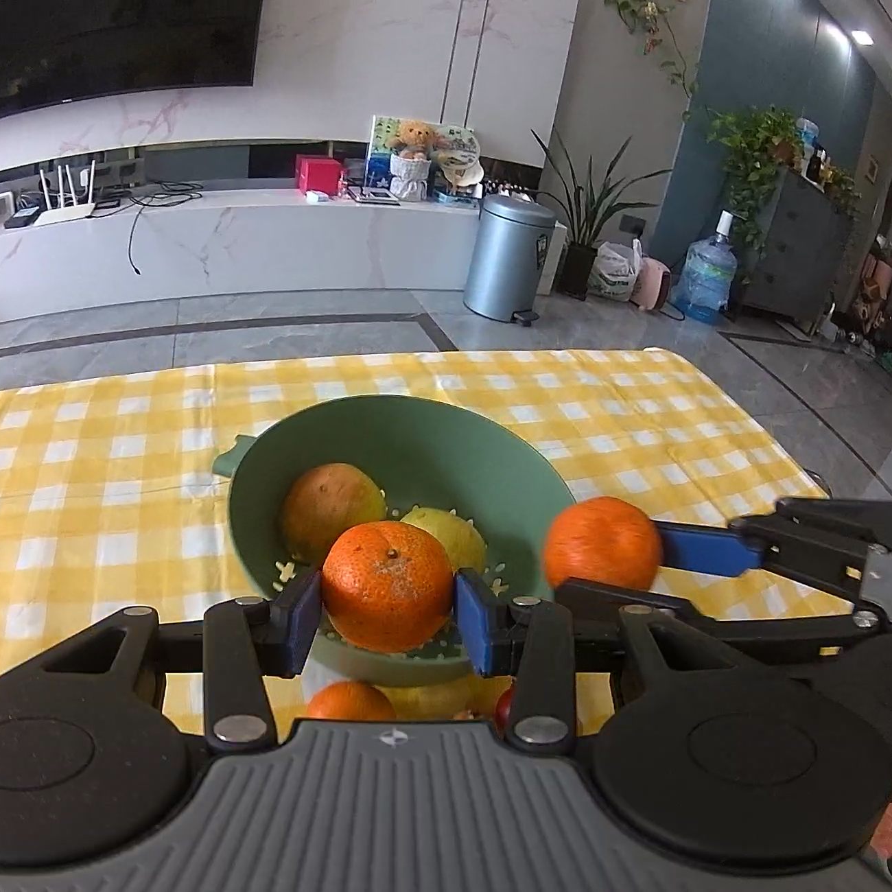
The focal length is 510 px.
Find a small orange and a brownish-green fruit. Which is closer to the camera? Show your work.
Small orange: pixel (388, 571), depth ≈ 13.9 cm
Brownish-green fruit: pixel (339, 497), depth ≈ 29.7 cm
Compare the depths: 13.9 < 29.7
Closer: small orange
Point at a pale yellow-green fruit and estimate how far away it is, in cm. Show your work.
Location: (464, 546)
Endpoints: (421, 507), (484, 568)
Size in pixels = √((484 − 421)² + (568 − 507)²) = 88 px
Real size ≈ 5.1 cm
Distance from the camera = focal length × real size / size in pixels = 510 × 5.1 / 88 = 29.6 cm
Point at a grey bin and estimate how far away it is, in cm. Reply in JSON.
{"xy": [514, 230], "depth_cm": 146.8}
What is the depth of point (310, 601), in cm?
12.8
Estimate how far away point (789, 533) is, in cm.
14.1
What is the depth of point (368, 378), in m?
0.51
